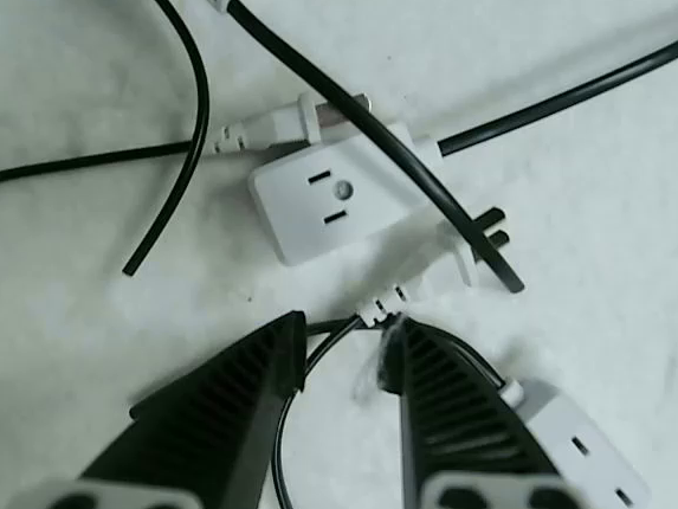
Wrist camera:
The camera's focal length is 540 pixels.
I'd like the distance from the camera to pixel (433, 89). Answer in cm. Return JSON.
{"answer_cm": 17.1}
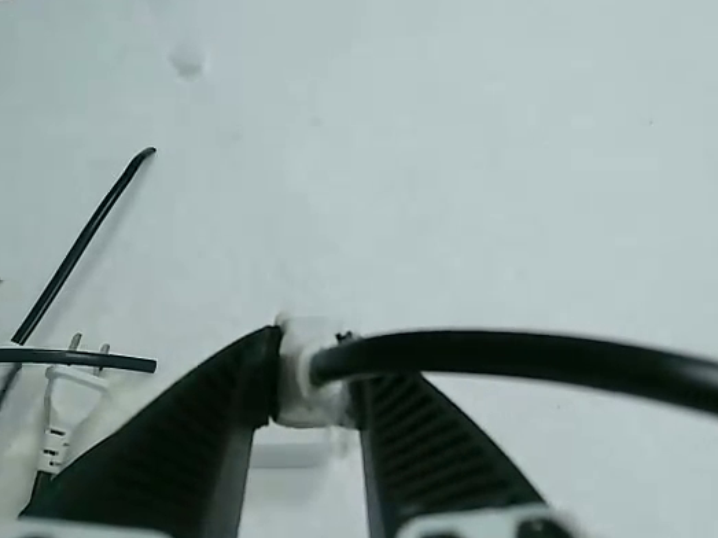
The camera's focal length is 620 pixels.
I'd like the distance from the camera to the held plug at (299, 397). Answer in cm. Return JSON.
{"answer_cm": 12.2}
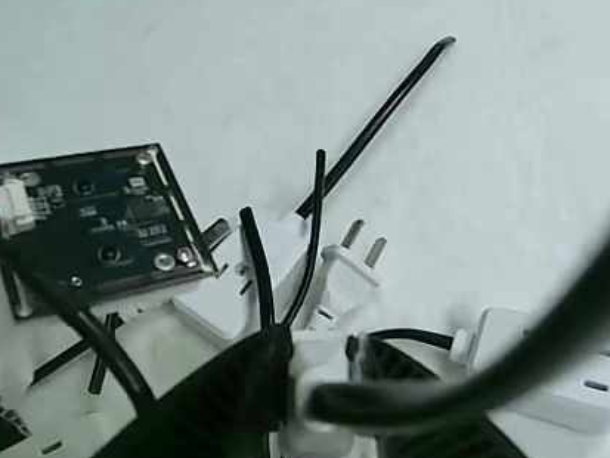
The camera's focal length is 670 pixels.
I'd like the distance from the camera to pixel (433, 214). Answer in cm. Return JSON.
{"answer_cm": 26.2}
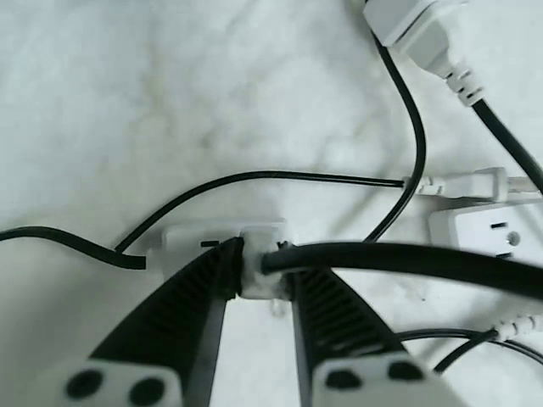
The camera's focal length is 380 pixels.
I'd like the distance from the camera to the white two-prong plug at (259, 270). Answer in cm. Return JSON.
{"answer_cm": 12.4}
